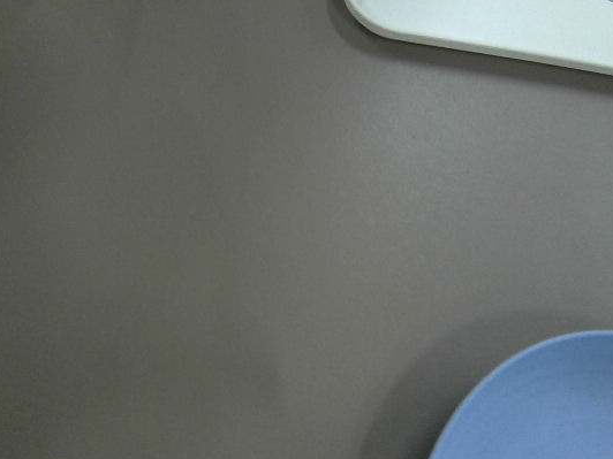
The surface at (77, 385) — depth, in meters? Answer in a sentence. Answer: The surface at (77, 385) has a depth from the camera of 0.233 meters.
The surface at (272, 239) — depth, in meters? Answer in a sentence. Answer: The surface at (272, 239) has a depth from the camera of 0.271 meters.
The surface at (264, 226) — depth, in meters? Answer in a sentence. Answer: The surface at (264, 226) has a depth from the camera of 0.273 meters.
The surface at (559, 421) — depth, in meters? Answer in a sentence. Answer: The surface at (559, 421) has a depth from the camera of 0.258 meters.
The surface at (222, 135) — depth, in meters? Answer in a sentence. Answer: The surface at (222, 135) has a depth from the camera of 0.287 meters.
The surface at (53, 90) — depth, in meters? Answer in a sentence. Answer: The surface at (53, 90) has a depth from the camera of 0.280 meters.
